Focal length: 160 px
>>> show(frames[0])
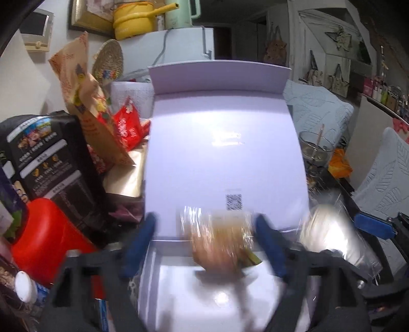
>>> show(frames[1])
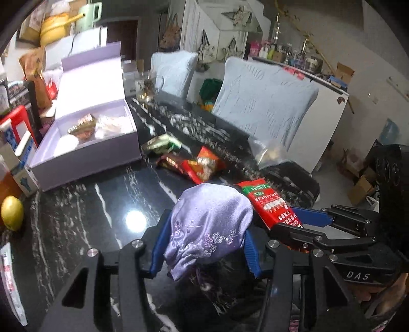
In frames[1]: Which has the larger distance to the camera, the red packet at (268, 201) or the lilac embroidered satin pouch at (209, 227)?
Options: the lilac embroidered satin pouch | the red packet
the red packet
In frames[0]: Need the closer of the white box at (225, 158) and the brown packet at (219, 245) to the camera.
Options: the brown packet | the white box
the brown packet
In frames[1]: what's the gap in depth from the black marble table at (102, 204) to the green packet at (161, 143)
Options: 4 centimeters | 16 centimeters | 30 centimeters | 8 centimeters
8 centimeters
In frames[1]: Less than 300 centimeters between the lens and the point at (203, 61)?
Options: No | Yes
Yes
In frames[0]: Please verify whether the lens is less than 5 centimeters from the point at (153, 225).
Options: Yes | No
No
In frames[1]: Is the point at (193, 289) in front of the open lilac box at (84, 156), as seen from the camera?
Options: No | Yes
Yes
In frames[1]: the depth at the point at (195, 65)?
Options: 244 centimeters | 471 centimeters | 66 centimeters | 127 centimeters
66 centimeters
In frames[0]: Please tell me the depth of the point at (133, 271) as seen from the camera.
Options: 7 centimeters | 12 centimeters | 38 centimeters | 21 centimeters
7 centimeters
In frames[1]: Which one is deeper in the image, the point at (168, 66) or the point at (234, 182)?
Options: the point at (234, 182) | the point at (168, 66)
the point at (168, 66)
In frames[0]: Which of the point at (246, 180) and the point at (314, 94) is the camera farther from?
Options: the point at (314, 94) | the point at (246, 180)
the point at (314, 94)
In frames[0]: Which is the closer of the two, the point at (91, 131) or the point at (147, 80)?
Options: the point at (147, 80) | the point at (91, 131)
the point at (91, 131)
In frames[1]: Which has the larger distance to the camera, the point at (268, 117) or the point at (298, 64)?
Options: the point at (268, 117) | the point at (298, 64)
the point at (298, 64)
